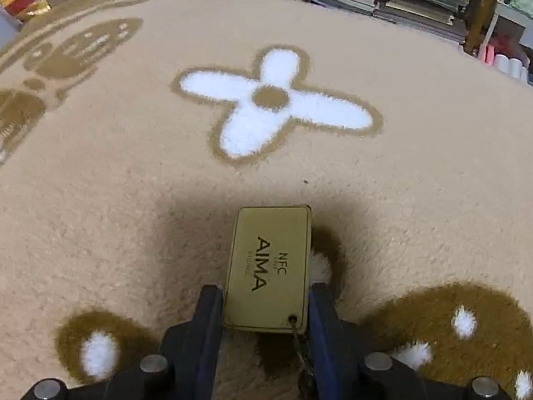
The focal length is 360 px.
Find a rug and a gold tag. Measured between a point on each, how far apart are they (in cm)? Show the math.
Rug: pixel (470, 182), depth ≈ 16.9 cm
Gold tag: pixel (269, 269), depth ≈ 12.4 cm
Gap in the image plane ≈ 11.4 cm
Depth gap = 16.9 - 12.4 = 4.5 cm
Total distance = √(gap in the image plane² + depth gap²) = √(11.4² + 4.5²) = 12.3 cm
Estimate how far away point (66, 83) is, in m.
0.222
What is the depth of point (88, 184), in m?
0.166
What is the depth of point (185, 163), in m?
0.172
